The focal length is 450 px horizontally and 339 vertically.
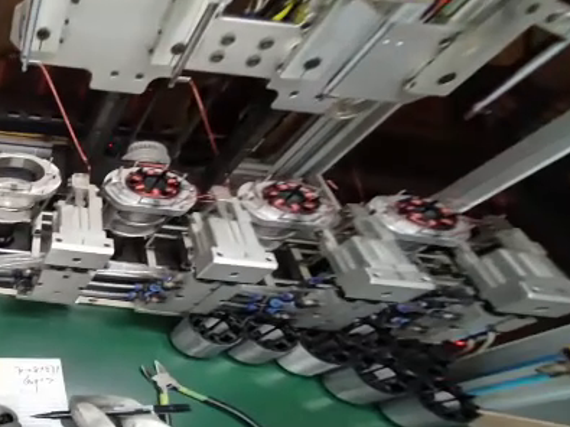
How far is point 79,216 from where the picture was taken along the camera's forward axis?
1.501 feet

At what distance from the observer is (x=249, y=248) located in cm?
51.4

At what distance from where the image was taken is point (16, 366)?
44.7 centimetres

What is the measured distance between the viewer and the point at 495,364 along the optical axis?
936 mm

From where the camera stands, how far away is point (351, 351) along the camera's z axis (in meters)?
0.659

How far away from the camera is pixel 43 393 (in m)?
0.441

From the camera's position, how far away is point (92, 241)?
1.428 feet

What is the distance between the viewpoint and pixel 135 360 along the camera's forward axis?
0.547 m

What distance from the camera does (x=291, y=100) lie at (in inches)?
29.82
